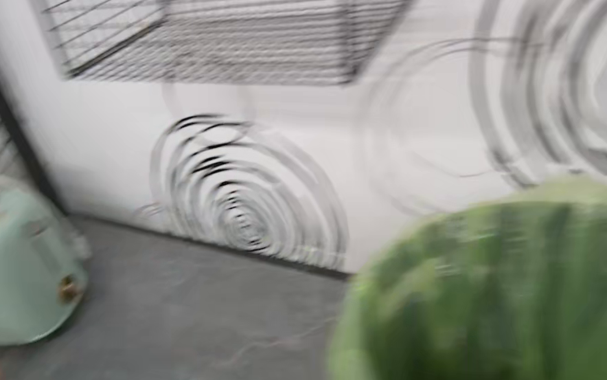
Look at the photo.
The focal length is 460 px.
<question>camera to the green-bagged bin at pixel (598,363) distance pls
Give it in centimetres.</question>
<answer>Approx. 29.6 centimetres</answer>
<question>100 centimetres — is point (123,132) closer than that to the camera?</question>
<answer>Yes</answer>
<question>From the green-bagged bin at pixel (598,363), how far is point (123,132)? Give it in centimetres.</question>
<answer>Approx. 63.2 centimetres</answer>
